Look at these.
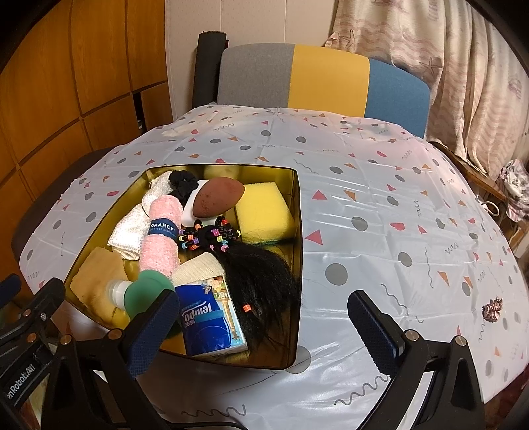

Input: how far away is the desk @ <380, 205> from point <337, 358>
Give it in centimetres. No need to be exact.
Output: 30cm
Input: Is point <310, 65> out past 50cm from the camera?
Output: yes
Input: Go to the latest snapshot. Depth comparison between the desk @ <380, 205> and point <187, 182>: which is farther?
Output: the desk @ <380, 205>
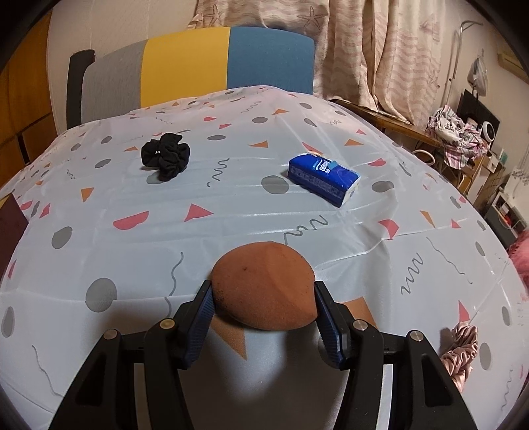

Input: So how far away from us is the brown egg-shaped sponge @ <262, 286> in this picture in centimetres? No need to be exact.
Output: 9cm
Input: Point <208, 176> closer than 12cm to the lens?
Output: no
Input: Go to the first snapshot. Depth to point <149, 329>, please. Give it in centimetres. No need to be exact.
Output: 7cm
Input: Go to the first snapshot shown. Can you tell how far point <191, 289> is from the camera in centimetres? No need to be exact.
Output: 18cm
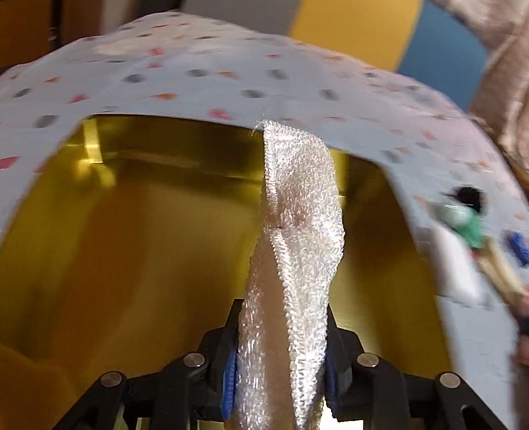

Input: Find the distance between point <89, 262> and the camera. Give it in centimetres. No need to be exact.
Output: 17cm
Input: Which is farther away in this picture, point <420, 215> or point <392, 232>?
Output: point <420, 215>
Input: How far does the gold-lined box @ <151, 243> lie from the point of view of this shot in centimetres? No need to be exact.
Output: 19cm
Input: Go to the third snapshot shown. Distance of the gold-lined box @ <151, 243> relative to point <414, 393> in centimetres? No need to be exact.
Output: 18cm
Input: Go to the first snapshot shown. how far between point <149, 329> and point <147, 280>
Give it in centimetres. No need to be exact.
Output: 14cm
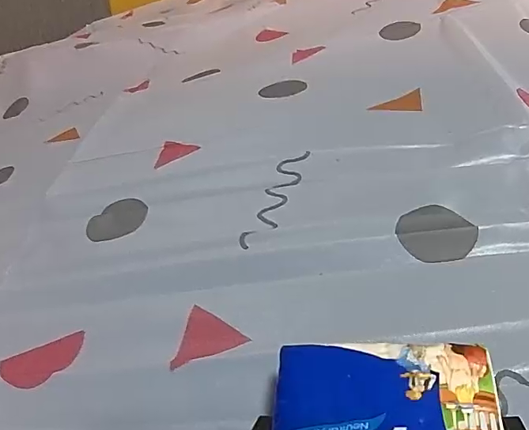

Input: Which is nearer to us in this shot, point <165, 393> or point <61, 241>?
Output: point <165, 393>
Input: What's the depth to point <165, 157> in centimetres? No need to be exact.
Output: 26cm
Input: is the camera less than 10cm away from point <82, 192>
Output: no
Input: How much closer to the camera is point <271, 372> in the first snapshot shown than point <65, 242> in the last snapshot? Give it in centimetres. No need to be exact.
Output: 5cm
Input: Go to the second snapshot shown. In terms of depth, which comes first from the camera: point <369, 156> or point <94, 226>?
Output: point <94, 226>
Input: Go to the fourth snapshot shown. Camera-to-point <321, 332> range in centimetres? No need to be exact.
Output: 15cm
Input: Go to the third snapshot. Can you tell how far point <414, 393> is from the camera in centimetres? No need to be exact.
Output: 6cm
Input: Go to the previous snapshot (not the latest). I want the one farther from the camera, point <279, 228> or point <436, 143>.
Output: point <436, 143>
